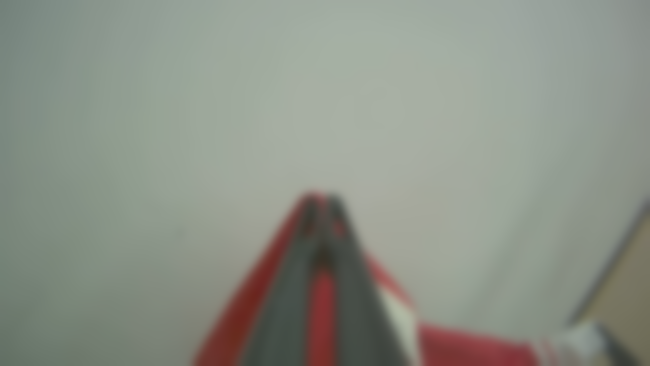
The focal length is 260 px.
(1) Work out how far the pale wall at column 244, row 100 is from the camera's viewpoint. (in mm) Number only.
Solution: 252
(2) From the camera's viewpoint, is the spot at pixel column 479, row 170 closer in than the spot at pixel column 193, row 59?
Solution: no
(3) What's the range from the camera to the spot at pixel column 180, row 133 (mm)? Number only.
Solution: 234
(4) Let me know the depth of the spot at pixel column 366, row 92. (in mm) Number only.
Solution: 302
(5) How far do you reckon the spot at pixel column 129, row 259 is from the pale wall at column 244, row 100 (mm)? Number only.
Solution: 188
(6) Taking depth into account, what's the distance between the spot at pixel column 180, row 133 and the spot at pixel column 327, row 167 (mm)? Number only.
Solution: 154
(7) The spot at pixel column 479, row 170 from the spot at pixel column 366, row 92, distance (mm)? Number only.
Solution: 227
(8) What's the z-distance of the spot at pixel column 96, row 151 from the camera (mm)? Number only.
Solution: 206
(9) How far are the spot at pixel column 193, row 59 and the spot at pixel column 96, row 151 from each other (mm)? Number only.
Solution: 113
